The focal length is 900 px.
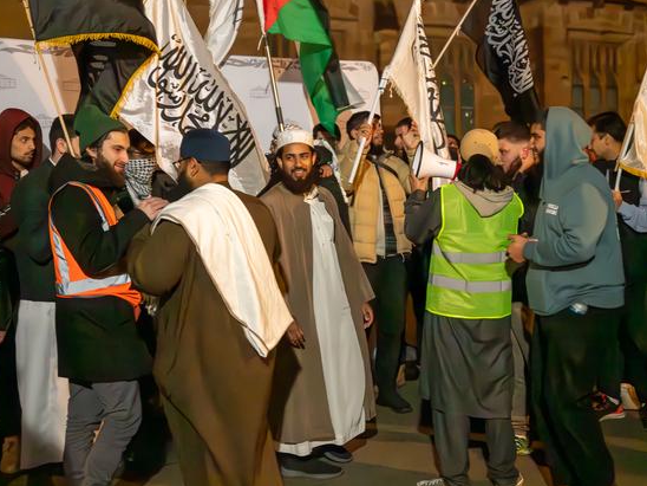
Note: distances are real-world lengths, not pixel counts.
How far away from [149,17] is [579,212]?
3366 millimetres

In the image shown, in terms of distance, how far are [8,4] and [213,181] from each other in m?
5.56

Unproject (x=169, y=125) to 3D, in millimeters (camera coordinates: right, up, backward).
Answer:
(-1063, 806, -6184)

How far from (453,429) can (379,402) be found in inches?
84.4

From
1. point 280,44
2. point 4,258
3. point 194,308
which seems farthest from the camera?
point 280,44

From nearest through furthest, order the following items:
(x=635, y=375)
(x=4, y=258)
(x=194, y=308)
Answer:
(x=194, y=308), (x=4, y=258), (x=635, y=375)

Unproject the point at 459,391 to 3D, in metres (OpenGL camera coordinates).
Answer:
(0.78, -0.85, -5.16)

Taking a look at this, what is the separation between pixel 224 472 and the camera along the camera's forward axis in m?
3.94

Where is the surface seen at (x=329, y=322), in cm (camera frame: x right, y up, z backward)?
(4, -50, -564)

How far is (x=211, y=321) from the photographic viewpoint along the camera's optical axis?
3.92 m

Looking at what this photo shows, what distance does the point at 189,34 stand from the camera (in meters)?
6.16

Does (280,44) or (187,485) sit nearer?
(187,485)

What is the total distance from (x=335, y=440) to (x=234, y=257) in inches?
83.7

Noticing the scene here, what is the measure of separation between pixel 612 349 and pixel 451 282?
112 cm

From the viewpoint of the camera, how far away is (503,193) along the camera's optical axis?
200 inches

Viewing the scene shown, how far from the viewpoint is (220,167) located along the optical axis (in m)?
4.06

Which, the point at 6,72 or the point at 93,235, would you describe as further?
the point at 6,72

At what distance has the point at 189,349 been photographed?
12.9ft

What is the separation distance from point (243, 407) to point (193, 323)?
17.5 inches

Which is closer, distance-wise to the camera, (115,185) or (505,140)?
(115,185)

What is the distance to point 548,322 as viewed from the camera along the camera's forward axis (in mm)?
4849

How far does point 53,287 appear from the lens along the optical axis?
539 cm

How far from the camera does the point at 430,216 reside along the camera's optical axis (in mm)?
5050
